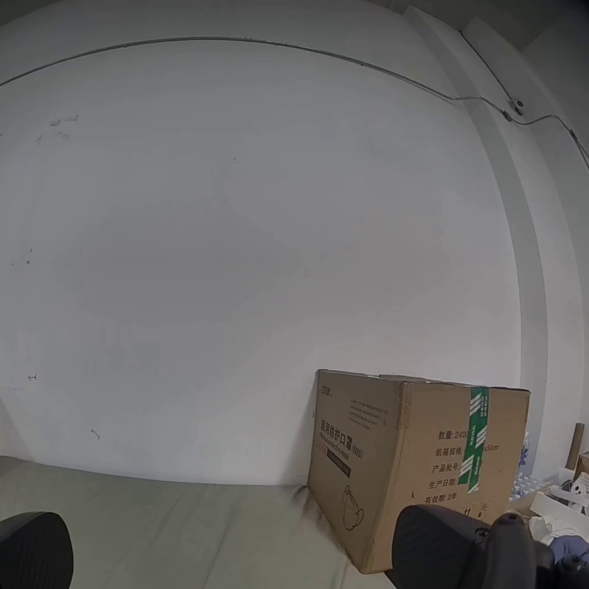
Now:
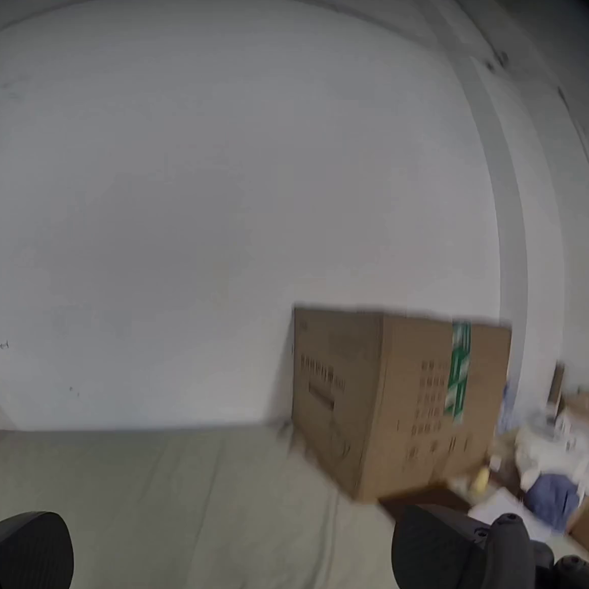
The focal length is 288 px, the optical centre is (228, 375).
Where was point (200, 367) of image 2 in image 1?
[221, 425]
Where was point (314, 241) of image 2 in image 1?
[340, 308]
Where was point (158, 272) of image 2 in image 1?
[188, 329]
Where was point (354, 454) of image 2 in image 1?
[367, 522]
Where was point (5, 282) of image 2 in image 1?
[41, 317]
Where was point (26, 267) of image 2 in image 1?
[63, 306]
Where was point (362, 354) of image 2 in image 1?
[381, 423]
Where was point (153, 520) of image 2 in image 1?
[158, 570]
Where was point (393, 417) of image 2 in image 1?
[408, 486]
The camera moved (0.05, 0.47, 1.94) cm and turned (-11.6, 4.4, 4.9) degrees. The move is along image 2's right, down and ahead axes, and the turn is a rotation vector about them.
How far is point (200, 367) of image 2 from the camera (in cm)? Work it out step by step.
Match in image 1: (221, 425)
Lens distortion: small
Corrected for the turn = (221, 425) rotated by (11.6, -4.4, -4.9) degrees = (201, 368)
Shift in x = 201 - 200 = 1 px, too small to triangulate
Estimated depth ≈ 116.0 cm
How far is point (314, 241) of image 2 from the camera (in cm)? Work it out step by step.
Match in image 1: (340, 308)
Lens distortion: too large to triangulate
Estimated depth ≈ 108.1 cm
